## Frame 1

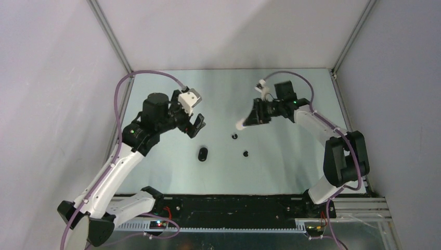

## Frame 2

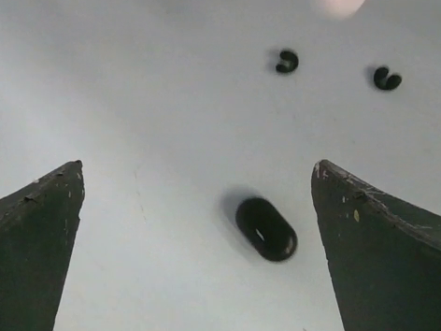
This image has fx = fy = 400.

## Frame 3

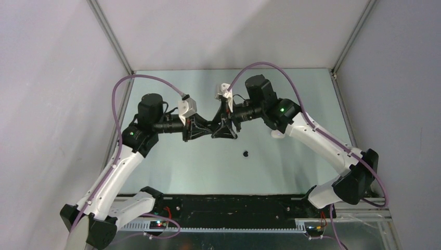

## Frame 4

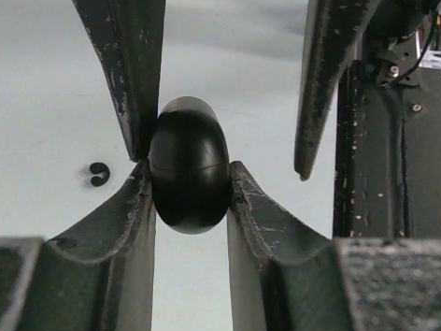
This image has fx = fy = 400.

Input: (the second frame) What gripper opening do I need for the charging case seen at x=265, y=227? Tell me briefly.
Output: 39 millimeters
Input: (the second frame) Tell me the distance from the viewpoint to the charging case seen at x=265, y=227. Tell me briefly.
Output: About 371 millimeters.
